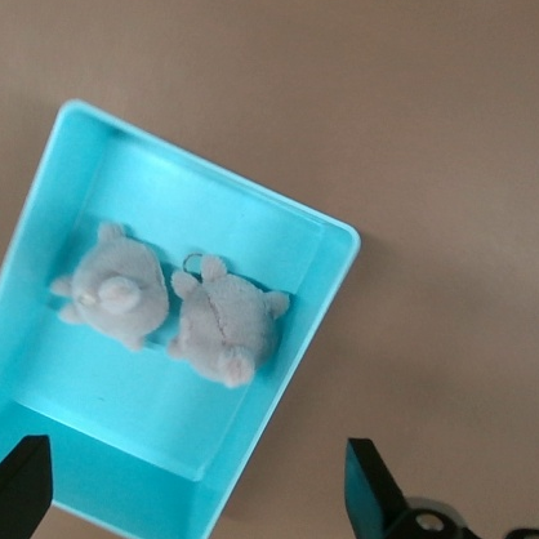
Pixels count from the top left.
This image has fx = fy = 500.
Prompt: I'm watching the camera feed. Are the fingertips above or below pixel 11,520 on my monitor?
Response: Above.

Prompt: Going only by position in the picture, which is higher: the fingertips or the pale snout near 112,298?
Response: The pale snout near 112,298.

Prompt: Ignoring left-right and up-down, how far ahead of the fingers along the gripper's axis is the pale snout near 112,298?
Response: About 241 mm.

